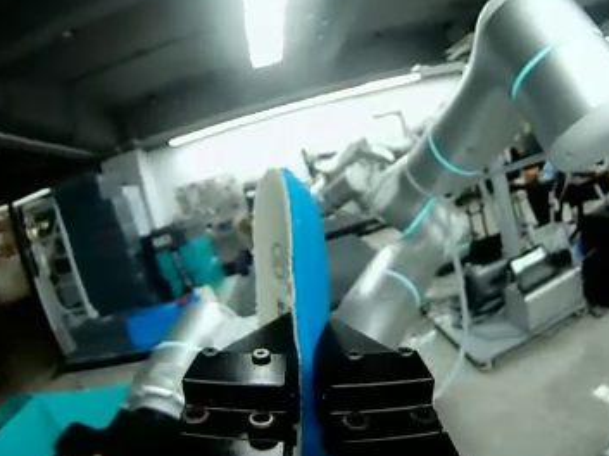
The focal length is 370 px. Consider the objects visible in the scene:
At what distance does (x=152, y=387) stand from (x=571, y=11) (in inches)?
20.26

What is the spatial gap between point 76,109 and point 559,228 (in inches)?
221.53

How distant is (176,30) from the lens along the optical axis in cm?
341.0

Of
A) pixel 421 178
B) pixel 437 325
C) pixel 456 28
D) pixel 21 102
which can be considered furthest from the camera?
pixel 456 28

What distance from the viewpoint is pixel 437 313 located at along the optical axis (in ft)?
7.700

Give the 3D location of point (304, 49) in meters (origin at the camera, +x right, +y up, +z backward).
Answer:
(-0.001, 2.349, -4.420)

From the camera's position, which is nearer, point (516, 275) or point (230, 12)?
point (516, 275)

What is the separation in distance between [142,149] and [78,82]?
1.665 m

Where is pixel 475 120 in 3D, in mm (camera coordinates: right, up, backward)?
(181, 110, -343)

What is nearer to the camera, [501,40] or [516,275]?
[501,40]

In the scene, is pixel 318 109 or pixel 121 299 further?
pixel 318 109

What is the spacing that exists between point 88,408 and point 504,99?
879 mm

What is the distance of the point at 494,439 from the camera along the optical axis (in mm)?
1115

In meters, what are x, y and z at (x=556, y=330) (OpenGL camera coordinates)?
(1.357, -0.600, -1.591)

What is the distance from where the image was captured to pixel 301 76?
5.008 meters

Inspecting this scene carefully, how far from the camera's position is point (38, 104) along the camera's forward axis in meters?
3.447

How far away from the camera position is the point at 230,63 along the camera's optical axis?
4.628 meters

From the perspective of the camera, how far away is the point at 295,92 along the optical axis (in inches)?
198.20

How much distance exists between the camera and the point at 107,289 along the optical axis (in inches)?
68.76

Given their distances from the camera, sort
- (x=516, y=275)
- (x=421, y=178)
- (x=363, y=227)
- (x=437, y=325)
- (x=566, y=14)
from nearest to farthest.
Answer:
(x=566, y=14) → (x=421, y=178) → (x=516, y=275) → (x=437, y=325) → (x=363, y=227)

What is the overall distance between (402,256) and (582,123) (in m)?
0.293

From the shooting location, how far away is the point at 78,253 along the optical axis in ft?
5.710

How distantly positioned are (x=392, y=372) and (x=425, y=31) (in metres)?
5.911
